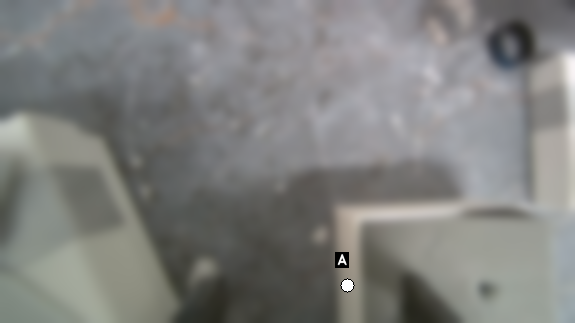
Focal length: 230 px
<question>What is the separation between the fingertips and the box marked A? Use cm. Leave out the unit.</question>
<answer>1.3</answer>
